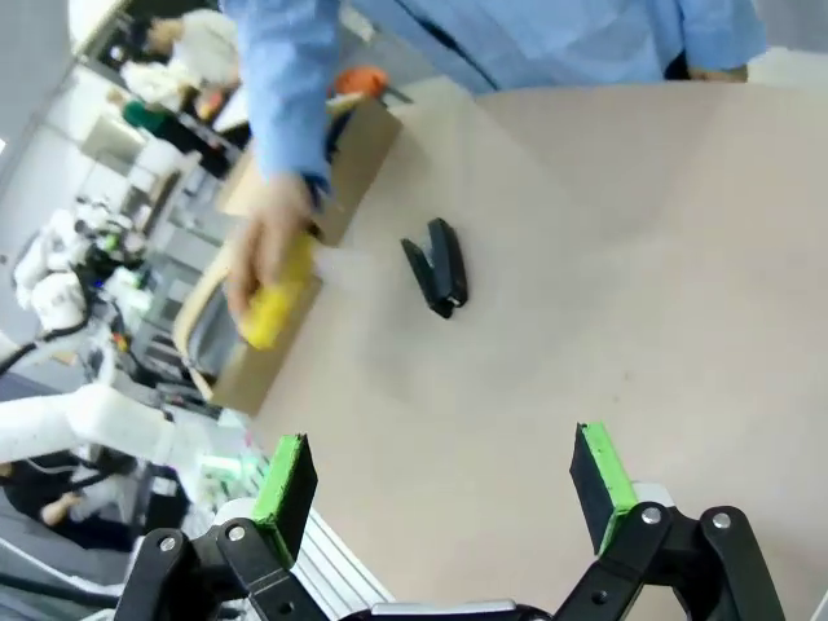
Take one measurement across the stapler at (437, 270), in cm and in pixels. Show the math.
True size ≈ 5.5 cm
Endpoints: (415, 280), (462, 259)
Apparent size = √((462 − 415)² + (280 − 259)²) = 51 px
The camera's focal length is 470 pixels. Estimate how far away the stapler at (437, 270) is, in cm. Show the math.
Distance from the camera = focal length × true size / apparent size = 470 × 5.5 / 51 = 50.7 cm
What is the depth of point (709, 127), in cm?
36.3
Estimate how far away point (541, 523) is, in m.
0.350
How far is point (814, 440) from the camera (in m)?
0.229
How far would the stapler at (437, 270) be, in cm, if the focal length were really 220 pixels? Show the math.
Distance from the camera = focal length × true size / apparent size = 220 × 5.5 / 51 = 23.7 cm
